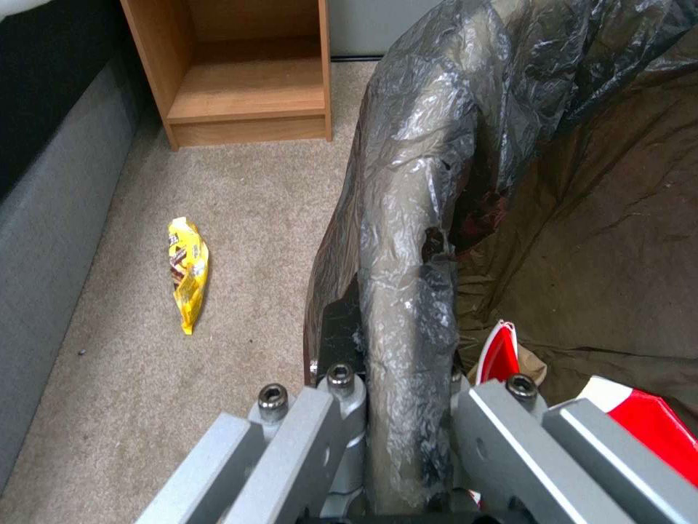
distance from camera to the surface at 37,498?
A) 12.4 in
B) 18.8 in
B

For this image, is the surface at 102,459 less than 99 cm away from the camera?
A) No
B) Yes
B

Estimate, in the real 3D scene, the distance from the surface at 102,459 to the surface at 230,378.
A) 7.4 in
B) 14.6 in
A

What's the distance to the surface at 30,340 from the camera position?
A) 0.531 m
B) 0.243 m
A

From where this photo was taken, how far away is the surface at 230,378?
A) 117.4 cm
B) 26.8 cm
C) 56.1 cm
C

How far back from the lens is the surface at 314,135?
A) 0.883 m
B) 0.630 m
A

